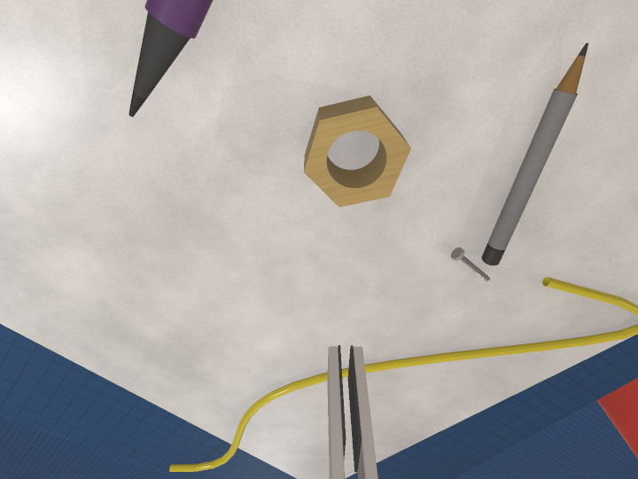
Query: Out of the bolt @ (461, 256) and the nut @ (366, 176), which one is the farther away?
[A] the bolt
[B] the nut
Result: A
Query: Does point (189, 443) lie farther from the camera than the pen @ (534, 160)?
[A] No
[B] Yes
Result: B
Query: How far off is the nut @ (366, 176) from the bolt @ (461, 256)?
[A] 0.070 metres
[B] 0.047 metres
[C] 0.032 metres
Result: A
